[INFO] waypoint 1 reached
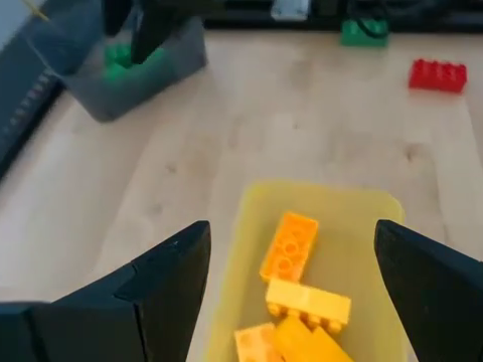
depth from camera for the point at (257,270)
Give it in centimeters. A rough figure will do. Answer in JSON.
{"result_cm": 29}
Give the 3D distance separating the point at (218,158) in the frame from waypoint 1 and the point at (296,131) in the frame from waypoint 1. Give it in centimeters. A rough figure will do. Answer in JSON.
{"result_cm": 10}
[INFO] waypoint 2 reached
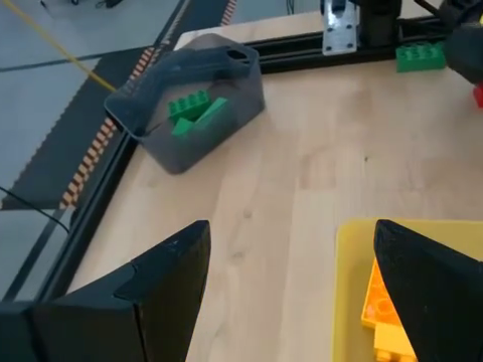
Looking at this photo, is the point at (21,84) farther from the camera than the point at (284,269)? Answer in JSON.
{"result": true}
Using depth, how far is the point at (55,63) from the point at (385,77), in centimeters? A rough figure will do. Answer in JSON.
{"result_cm": 314}
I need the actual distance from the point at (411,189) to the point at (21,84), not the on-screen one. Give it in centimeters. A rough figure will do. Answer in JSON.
{"result_cm": 326}
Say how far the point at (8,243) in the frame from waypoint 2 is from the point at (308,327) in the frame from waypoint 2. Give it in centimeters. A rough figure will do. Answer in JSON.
{"result_cm": 187}
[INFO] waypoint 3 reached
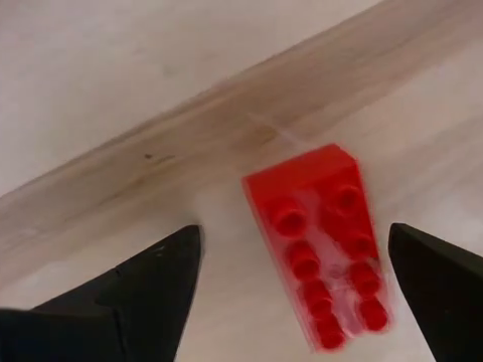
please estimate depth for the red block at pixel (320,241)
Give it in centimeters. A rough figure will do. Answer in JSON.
{"result_cm": 9}
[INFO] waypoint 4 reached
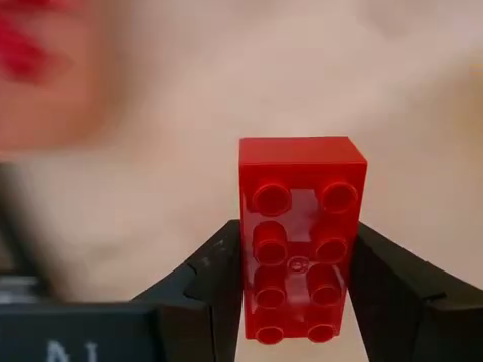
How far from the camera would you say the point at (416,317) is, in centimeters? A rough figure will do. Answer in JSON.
{"result_cm": 6}
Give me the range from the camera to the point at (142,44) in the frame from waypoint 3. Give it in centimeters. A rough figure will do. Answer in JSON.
{"result_cm": 9}
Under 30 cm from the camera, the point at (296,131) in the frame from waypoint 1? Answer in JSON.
{"result": false}
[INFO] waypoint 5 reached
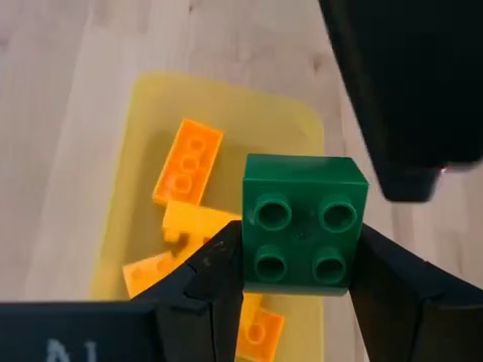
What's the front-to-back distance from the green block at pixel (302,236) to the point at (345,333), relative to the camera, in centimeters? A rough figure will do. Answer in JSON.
{"result_cm": 16}
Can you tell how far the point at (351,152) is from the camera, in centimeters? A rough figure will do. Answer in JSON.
{"result_cm": 30}
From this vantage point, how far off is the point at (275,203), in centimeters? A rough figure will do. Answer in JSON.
{"result_cm": 8}
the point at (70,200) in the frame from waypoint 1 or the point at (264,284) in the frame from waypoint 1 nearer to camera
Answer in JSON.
{"result": "point at (264,284) in the frame from waypoint 1"}
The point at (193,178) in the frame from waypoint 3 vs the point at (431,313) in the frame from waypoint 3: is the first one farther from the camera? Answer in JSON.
{"result": true}
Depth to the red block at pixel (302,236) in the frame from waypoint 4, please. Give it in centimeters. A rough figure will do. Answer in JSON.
{"result_cm": 9}
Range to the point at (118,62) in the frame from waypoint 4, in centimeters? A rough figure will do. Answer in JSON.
{"result_cm": 25}
